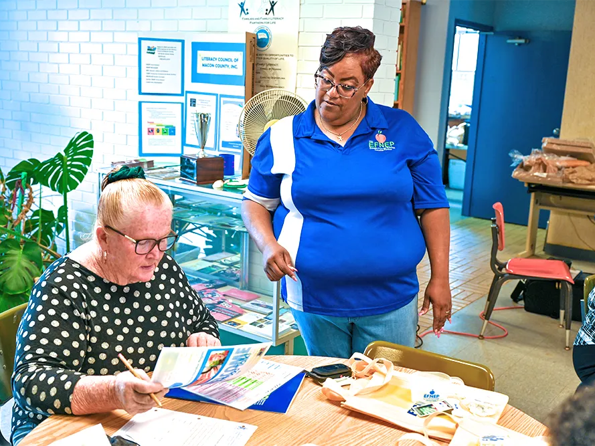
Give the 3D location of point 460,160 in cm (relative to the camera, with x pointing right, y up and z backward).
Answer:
(258, 98, -1015)

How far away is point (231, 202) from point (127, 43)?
6.07ft

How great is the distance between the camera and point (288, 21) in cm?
379

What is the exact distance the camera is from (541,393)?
3.70 metres

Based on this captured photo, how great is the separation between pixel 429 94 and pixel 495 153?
114 cm

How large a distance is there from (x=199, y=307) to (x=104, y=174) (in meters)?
2.28

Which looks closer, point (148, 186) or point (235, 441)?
point (235, 441)

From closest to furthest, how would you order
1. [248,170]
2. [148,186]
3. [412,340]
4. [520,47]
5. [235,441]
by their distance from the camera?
[235,441]
[148,186]
[412,340]
[248,170]
[520,47]

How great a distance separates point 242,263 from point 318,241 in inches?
66.6

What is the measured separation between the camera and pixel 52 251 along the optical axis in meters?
4.42

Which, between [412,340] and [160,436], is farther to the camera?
[412,340]

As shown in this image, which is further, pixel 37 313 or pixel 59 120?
pixel 59 120

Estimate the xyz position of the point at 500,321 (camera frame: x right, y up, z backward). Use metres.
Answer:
(1.54, -0.75, -4.86)

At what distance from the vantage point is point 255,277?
3.81 metres

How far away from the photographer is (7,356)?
81.3 inches

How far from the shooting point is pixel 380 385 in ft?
5.57

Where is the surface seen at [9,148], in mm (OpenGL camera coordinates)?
(-2619, 681, -5827)

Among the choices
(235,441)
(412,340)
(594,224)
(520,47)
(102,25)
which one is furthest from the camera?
(520,47)

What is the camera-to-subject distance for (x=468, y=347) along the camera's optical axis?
4360 millimetres

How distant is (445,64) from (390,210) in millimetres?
6523

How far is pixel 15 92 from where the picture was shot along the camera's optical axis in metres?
5.64

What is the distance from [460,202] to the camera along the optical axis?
952 cm

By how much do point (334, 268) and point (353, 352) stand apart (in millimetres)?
358
